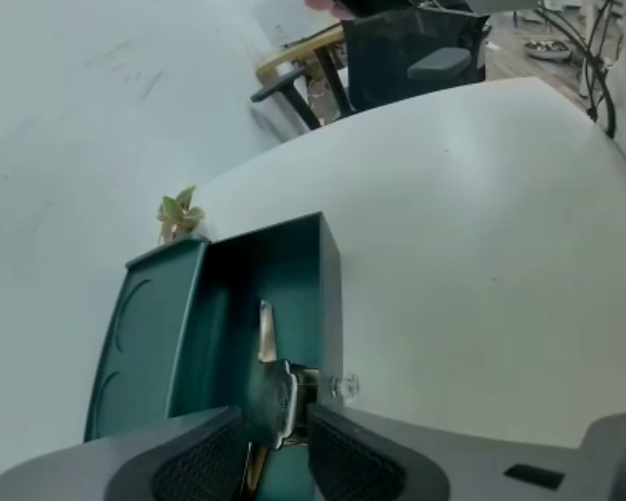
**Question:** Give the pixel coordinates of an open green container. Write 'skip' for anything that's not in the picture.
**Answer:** (144,342)

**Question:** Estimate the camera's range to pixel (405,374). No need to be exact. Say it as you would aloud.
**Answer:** Fourteen centimetres.

